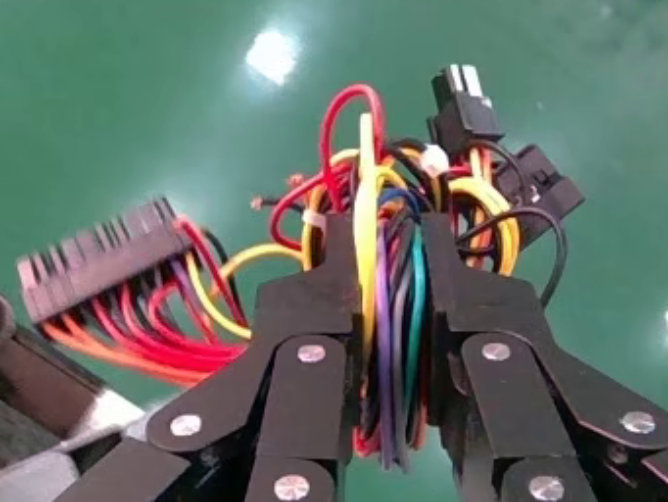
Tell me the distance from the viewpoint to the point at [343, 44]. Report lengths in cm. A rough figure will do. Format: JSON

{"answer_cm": 195}

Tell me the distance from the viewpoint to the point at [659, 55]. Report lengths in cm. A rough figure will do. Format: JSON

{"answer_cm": 269}

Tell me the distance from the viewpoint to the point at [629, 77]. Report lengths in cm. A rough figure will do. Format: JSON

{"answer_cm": 253}

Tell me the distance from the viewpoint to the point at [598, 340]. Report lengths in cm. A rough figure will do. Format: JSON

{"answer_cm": 183}

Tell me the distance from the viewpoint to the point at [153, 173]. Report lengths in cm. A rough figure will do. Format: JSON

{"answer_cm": 149}

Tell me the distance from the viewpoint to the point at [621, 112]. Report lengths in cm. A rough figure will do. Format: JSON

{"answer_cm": 240}

